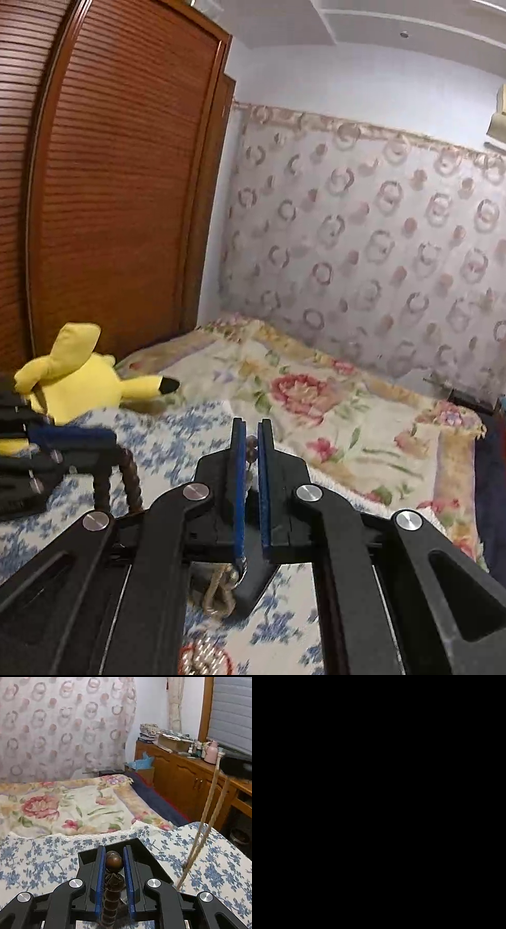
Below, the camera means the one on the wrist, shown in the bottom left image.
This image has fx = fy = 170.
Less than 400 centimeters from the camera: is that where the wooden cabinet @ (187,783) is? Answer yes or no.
yes
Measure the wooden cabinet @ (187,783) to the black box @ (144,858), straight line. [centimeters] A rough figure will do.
146 centimeters
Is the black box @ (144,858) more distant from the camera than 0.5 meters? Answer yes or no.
no
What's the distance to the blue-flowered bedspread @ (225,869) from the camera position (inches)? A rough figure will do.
14 inches
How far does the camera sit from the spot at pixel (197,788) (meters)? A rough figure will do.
1.53 meters
